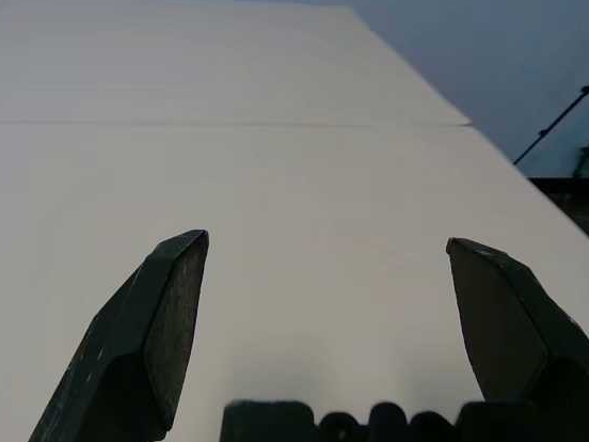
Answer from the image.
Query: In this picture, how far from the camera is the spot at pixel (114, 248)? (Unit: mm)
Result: 259 mm or so.
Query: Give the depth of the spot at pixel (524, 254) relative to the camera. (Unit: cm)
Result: I'd estimate 28.5 cm.
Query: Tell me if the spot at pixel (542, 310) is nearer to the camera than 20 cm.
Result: Yes.
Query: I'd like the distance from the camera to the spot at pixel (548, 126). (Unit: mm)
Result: Around 1496 mm.
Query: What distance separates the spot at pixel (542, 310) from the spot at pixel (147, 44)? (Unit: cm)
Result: Roughly 61.7 cm.
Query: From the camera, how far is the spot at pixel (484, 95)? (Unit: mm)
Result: Around 1365 mm.
